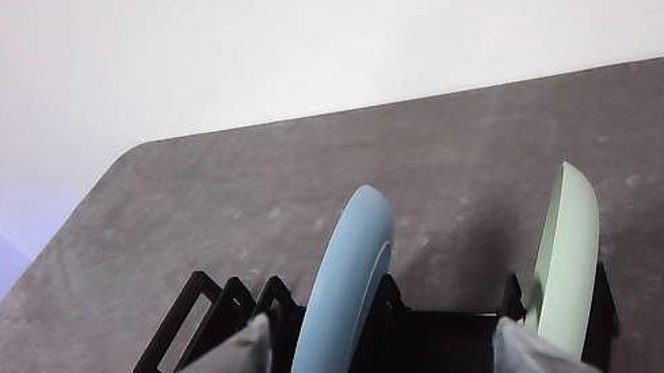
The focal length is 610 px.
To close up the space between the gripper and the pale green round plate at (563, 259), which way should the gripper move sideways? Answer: Right.
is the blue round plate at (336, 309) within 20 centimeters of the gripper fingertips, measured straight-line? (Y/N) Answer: N.
